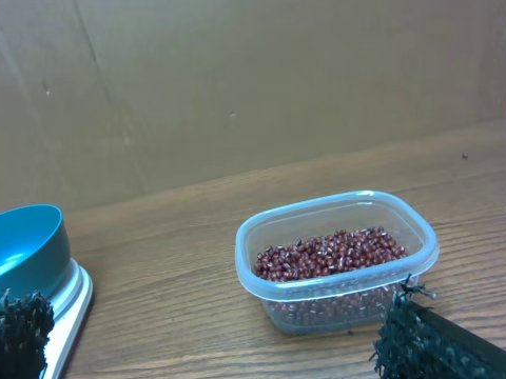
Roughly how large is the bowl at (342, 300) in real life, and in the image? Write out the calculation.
Actual size ~ 15.1 cm
Edges: (241, 283), (436, 239)
Size in the image = sqrt((436 - 241)**2 + (283 - 239)**2) = 200 px
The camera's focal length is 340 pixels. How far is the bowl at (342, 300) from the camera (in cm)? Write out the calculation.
Depth = focal length * actual size / size in the image = 340 * 15.1 / 200 = 25.7 cm
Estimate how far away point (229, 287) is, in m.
0.37
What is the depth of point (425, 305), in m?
0.29
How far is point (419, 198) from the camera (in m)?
0.43
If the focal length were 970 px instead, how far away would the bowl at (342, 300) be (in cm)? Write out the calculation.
Depth = focal length * actual size / size in the image = 970 * 15.1 / 200 = 73.2 cm
